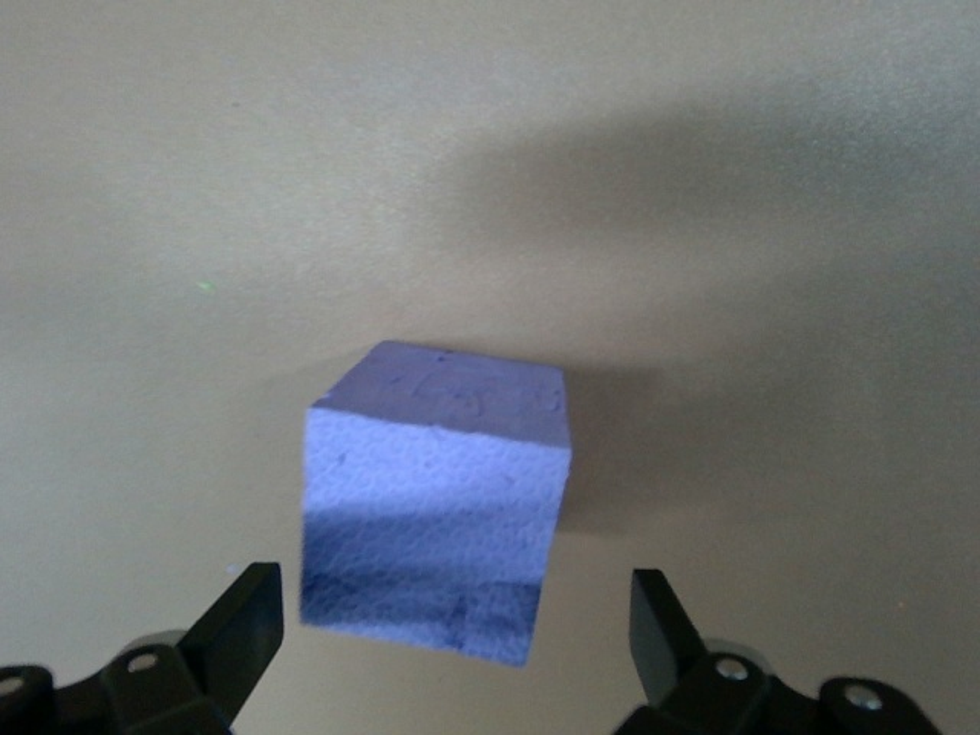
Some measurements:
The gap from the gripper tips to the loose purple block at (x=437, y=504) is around 43 mm.
